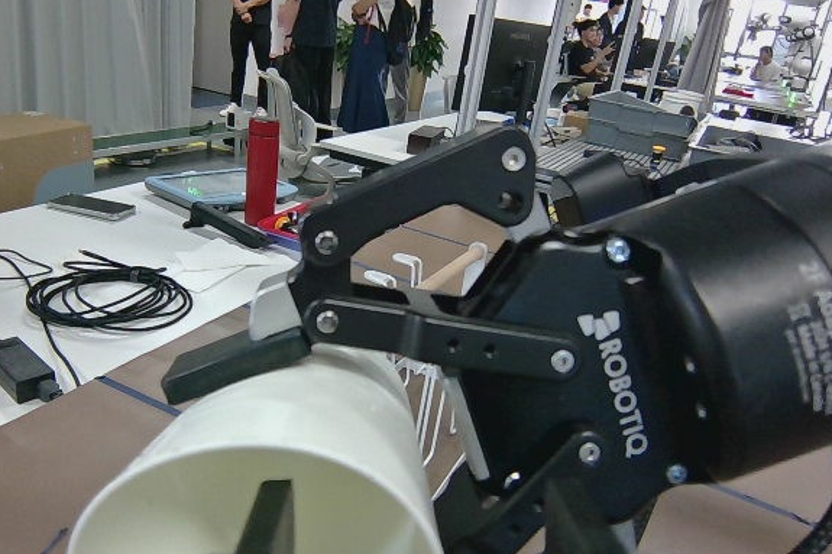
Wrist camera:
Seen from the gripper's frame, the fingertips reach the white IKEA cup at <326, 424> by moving 2 cm left, 3 cm up and 2 cm back.
